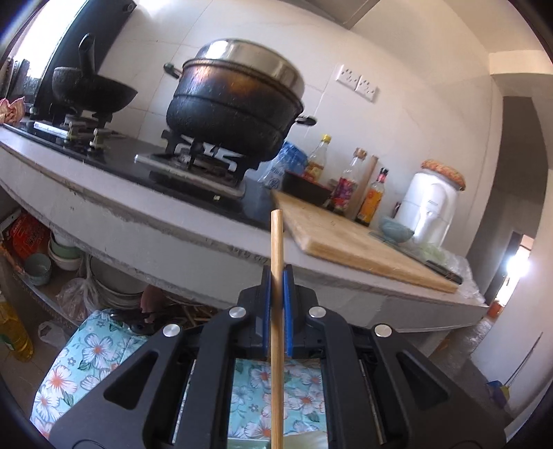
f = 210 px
If I'm looking through this camera, how far away is the surface at [284, 86]? I need it in inches. Answer in JSON. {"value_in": 12.8}
What's the z-distance of the surface at [213, 240] from the camera? I need it in inches. Answer in JSON. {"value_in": 7.4}
Depth-wise, the surface at [425, 324] or the surface at [319, 243]: which comes first? Answer in JSON. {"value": "surface at [319, 243]"}
Of the surface at [250, 39] and the surface at [252, 163], which sits deeper in the scene? Answer in JSON. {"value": "surface at [250, 39]"}
